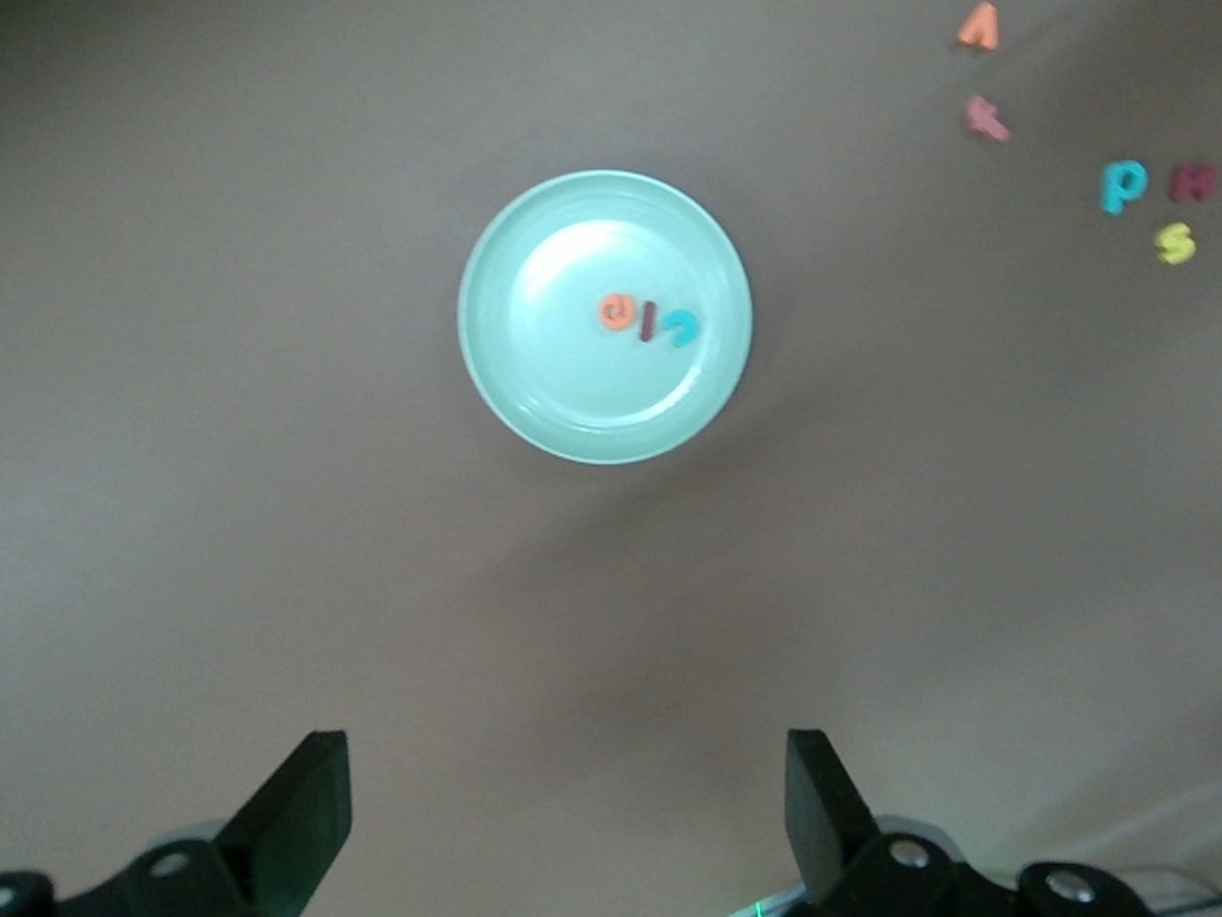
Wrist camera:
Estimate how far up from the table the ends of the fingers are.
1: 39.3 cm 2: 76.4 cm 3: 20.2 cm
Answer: 1: 39.3 cm
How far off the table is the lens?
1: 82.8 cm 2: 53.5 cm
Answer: 2: 53.5 cm
